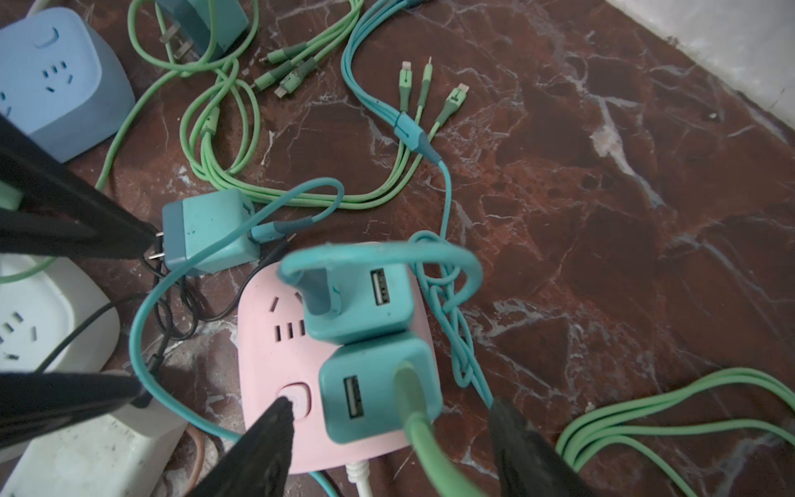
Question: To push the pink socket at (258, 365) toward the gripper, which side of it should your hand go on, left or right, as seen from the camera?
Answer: left

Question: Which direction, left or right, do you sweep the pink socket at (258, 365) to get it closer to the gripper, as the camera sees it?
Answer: right

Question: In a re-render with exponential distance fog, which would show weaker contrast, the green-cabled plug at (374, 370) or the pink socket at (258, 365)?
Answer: the pink socket

